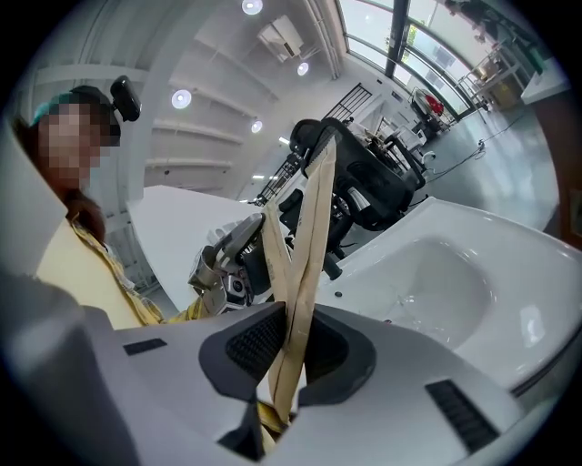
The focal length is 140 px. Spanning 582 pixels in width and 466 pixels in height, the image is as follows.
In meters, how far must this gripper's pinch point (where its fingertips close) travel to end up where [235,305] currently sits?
0.101

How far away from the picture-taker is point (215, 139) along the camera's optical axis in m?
4.125

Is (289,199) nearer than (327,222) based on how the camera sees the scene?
No

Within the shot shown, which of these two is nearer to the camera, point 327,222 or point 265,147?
point 327,222

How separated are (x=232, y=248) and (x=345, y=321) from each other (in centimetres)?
18.1

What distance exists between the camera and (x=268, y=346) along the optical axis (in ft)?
0.265

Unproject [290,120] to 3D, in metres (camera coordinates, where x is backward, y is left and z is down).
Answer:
(-4.698, 0.079, -4.644)

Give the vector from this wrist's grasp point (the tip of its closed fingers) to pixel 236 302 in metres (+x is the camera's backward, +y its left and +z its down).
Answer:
(-0.062, 0.069, 0.041)

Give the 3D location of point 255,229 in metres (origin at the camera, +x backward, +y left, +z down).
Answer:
(-0.206, 0.056, -0.006)

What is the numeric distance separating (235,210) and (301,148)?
10.398 ft

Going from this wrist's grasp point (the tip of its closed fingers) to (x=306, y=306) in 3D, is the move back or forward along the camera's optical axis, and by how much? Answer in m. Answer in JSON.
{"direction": "back", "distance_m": 0.019}

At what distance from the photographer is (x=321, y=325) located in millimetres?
75

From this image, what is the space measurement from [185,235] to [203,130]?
157.47 inches

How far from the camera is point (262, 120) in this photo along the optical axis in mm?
4449

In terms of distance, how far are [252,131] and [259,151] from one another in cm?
89.3

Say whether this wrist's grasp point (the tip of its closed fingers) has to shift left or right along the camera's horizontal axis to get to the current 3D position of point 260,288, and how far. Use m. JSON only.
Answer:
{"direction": "left", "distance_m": 0.041}

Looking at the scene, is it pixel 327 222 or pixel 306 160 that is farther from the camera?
pixel 306 160

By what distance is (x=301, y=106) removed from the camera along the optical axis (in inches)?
166.70

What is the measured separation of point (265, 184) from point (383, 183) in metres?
6.092

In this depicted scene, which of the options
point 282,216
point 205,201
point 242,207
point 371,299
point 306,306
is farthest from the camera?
point 242,207

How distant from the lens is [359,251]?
1.283 ft

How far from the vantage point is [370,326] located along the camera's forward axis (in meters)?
0.061

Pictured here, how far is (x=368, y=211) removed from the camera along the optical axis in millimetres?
785

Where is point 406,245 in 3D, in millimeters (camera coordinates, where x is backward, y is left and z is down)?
(-242, -243, 24)

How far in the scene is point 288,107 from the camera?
4274 millimetres

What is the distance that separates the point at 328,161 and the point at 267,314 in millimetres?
122

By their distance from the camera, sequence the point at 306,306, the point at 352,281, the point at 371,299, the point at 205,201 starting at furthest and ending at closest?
the point at 205,201
the point at 352,281
the point at 371,299
the point at 306,306
